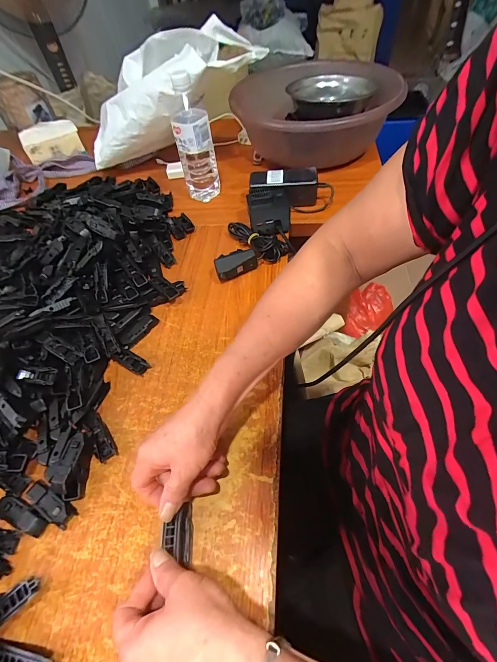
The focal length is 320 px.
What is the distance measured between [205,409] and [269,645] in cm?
17.2

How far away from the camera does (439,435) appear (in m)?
0.230

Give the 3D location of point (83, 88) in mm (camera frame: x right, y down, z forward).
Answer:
(-543, -794, 1077)

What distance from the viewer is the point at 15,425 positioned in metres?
0.369

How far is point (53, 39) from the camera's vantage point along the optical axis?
3.815ft

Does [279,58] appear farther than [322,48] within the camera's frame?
No

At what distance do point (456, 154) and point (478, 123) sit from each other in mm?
18

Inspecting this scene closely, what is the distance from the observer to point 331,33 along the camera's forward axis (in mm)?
1898

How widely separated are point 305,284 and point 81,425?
1.045 feet

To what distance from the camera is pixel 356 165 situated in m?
0.709

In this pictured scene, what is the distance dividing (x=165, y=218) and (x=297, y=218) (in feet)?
0.824

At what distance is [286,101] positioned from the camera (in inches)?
31.62

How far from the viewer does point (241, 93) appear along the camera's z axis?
2.447 ft

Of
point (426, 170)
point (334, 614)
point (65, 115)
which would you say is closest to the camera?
point (426, 170)

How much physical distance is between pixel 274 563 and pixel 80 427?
0.886 feet

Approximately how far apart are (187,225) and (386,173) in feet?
1.368

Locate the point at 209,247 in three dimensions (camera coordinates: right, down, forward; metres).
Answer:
(-0.071, -0.151, 0.590)

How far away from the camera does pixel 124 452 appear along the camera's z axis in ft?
1.262

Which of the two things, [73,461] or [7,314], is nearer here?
[73,461]

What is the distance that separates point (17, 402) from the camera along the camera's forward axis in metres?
0.387

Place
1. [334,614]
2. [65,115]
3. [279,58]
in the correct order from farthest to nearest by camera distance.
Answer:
[279,58], [65,115], [334,614]

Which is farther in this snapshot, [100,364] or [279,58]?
[279,58]

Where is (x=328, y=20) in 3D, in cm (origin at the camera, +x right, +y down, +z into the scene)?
(43.7, -169.3, 179.9)
